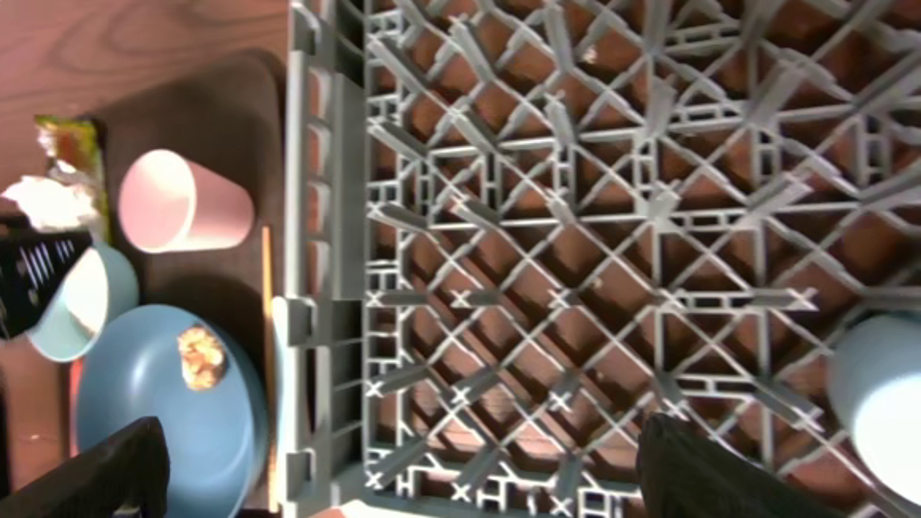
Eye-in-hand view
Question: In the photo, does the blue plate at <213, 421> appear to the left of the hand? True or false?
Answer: True

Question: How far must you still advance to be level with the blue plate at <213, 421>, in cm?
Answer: 28.8

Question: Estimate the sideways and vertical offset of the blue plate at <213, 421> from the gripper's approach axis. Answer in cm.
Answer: left by 17.6 / down by 24.2

